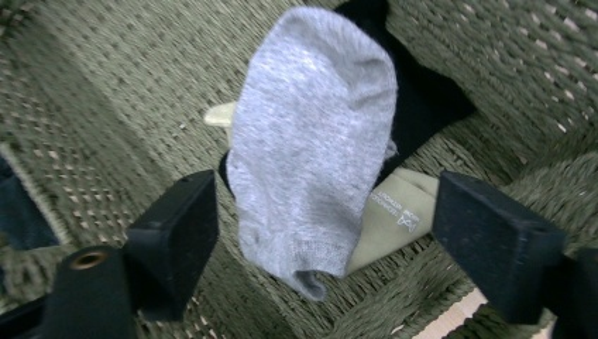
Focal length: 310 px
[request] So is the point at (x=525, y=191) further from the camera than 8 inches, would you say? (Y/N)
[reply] N
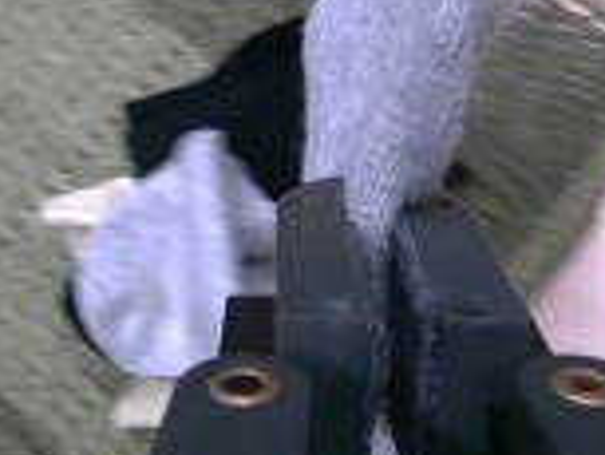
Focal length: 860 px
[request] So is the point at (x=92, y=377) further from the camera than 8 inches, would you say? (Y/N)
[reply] Y
